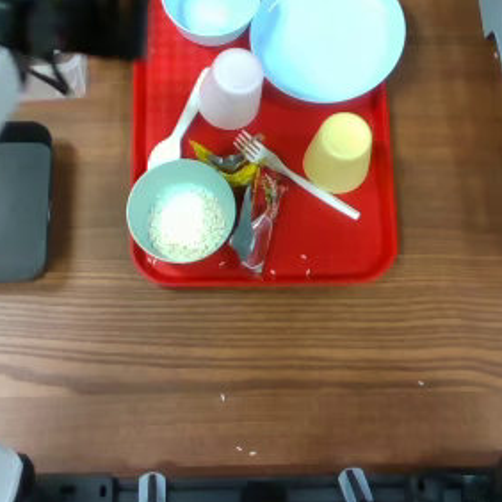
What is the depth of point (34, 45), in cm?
54.8
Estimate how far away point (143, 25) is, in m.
0.709
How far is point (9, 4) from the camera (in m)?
0.519
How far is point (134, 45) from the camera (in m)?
0.715
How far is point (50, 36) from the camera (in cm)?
57.9
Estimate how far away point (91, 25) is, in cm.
69.6
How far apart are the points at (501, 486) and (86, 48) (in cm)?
52.8
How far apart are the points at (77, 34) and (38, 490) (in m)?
0.402
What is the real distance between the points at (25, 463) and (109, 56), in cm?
35.8
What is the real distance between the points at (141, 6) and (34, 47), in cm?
18.4
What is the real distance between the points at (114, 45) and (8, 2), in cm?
19.0
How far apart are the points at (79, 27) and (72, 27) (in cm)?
1.8
